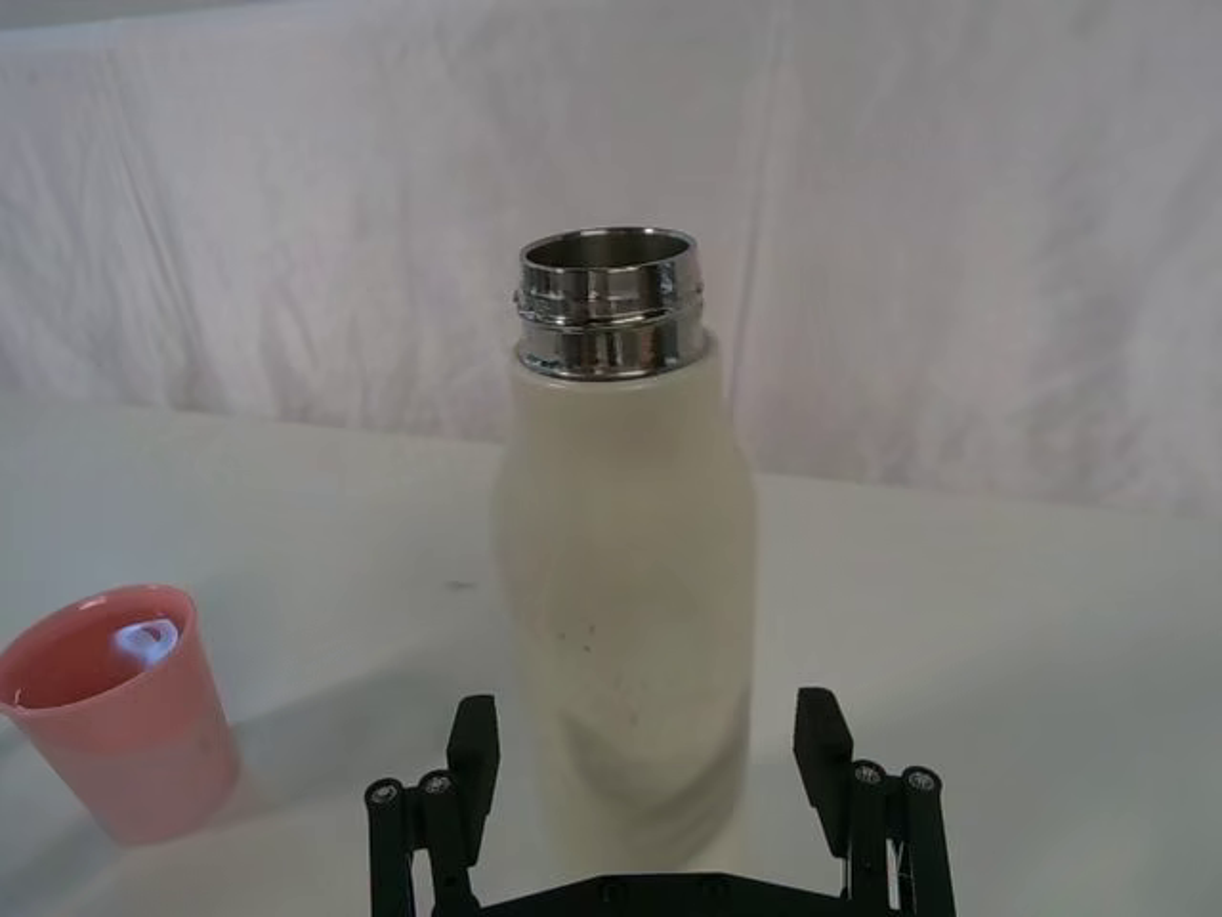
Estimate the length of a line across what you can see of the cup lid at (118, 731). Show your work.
Actual size ≈ 9.9 cm
Edge pixels: (81, 600), (151, 844)
Apparent size = √((151 − 81)² + (844 − 600)²) = 254 px
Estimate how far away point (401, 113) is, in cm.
53.8
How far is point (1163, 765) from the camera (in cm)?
29.5
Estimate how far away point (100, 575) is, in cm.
45.5
